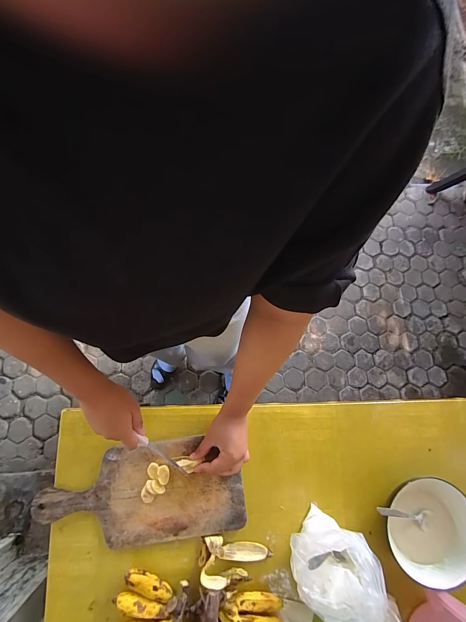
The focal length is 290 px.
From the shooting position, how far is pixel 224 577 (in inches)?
18.68

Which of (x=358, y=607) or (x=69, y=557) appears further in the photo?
(x=69, y=557)

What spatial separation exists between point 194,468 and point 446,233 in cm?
197.5

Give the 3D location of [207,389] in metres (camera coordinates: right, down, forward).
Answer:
(-0.125, 0.378, 1.353)

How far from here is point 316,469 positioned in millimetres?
569

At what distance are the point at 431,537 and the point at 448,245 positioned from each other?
171.2 centimetres

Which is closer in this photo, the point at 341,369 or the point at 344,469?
the point at 344,469

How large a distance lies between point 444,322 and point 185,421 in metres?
1.599

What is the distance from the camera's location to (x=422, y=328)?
1602 millimetres

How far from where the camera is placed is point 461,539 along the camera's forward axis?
0.532 m

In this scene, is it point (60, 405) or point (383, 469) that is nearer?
point (383, 469)

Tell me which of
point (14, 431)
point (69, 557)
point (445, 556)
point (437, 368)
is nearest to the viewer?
point (69, 557)

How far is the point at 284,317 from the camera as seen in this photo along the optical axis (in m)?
0.396

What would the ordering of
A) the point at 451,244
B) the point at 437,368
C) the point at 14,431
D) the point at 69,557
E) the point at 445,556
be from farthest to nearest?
the point at 451,244 > the point at 437,368 > the point at 14,431 > the point at 445,556 > the point at 69,557

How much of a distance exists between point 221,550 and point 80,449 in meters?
0.317

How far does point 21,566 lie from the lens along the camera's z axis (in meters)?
0.938

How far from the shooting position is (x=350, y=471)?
0.578 metres

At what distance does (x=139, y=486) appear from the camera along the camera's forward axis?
50.8 centimetres

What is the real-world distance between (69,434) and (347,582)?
1.755ft

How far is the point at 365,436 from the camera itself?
607mm

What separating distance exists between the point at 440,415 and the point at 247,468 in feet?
1.418

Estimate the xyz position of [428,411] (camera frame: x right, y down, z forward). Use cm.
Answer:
(41.4, 21.9, 63.8)

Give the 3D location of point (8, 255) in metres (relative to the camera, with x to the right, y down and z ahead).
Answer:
(-0.172, -0.041, 0.218)
